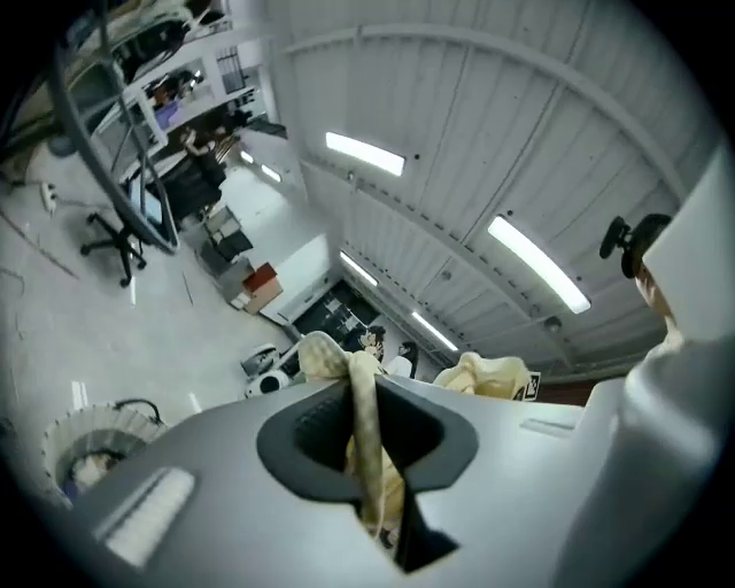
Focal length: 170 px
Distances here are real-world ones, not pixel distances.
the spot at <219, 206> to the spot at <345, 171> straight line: 3.7 m.
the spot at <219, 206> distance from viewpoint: 3.6 m.
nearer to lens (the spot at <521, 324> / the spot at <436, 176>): The spot at <436, 176>.
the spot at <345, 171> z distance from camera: 2.6 m.
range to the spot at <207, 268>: 2.7 m.
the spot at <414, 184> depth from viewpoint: 1.9 m.
